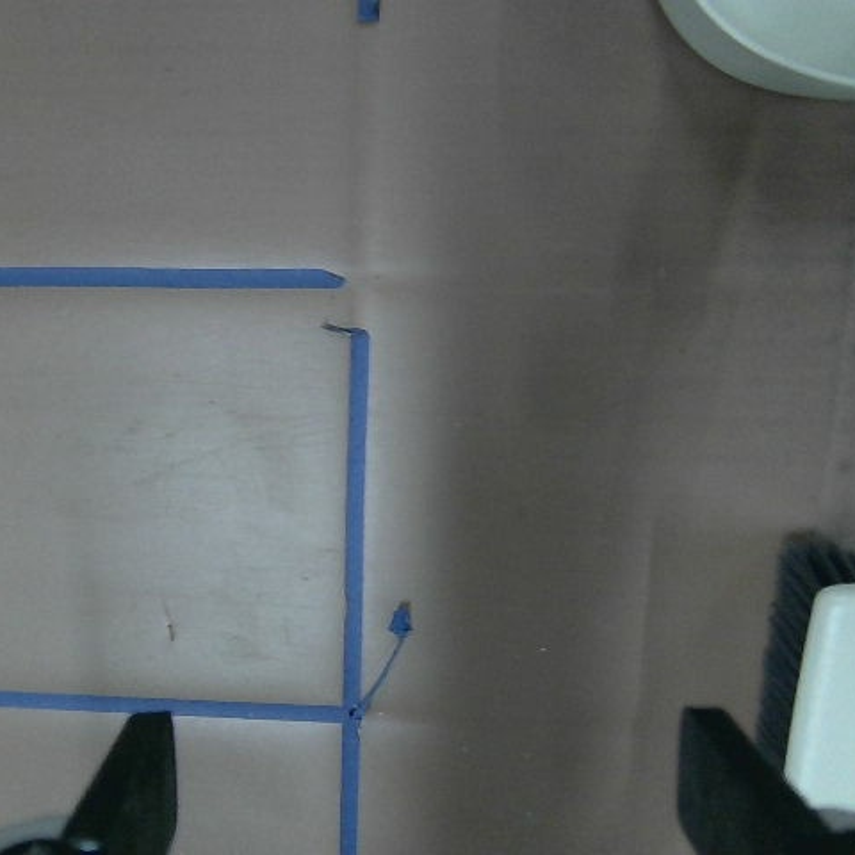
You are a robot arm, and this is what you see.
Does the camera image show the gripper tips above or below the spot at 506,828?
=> Above
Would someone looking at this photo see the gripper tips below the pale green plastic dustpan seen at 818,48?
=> Yes
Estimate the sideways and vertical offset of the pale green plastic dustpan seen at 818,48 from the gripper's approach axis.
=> Right: 19.3 cm, up: 20.8 cm
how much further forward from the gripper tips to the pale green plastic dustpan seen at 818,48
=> About 24.7 cm
